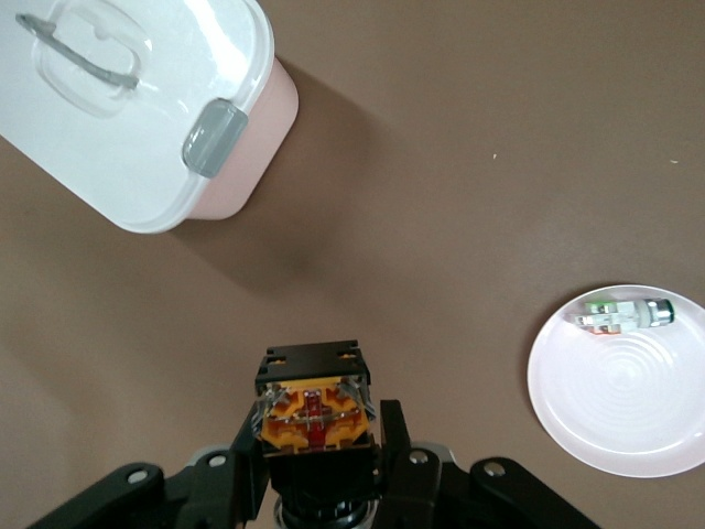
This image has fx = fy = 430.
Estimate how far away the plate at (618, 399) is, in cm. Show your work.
Physical span ~ 18.3 cm
Opposite edges: (616, 285), (616, 473)
Apparent span = 473 - 285 = 188 px
Depth = focal length * physical span / apparent span = 430 * 18.3 / 188 = 41.9 cm
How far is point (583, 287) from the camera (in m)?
0.43
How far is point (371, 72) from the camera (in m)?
0.49
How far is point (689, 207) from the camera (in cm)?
40.8
